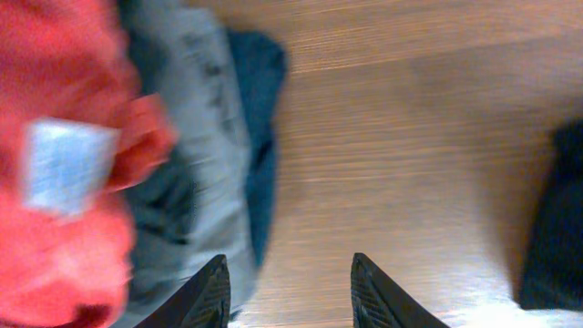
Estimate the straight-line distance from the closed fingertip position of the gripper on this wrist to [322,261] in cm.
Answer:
20.8

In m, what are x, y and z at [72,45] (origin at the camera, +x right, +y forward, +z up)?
(-0.086, 0.115, 0.047)

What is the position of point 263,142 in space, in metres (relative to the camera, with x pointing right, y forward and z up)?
(-0.025, 0.260, 0.019)

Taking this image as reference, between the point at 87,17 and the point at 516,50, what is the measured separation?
1.006ft

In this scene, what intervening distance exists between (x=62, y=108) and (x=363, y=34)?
0.770 ft

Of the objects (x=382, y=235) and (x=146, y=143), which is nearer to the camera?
(x=146, y=143)

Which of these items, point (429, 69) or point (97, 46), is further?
point (429, 69)

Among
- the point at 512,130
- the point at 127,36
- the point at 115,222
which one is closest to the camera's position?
the point at 115,222

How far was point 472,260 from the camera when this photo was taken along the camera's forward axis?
274 mm

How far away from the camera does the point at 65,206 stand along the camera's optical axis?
0.11m

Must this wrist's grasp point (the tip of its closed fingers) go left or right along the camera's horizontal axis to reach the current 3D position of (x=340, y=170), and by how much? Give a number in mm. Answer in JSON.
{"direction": "right", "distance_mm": 46}

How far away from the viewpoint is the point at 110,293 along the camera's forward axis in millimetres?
153

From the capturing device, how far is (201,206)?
0.681 feet

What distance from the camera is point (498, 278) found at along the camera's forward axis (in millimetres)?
273

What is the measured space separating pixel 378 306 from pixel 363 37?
0.25 m

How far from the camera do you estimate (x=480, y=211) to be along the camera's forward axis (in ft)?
0.88

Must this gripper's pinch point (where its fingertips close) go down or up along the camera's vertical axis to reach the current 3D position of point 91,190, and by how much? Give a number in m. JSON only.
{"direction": "up", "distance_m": 0.023}

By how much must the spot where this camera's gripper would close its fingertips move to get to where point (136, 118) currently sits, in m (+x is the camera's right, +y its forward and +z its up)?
(-0.064, 0.027, 0.053)

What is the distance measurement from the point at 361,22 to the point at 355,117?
84mm

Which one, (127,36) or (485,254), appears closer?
(127,36)

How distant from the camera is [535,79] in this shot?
0.822 feet

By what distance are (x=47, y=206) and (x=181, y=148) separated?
0.304ft

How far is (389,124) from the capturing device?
0.27 m

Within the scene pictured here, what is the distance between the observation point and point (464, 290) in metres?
0.28

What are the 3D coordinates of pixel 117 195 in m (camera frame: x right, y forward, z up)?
(-0.084, 0.141, -0.015)

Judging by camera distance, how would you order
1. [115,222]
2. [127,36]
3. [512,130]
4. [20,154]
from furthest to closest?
[512,130] → [127,36] → [115,222] → [20,154]

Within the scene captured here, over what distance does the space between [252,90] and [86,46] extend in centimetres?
13.0
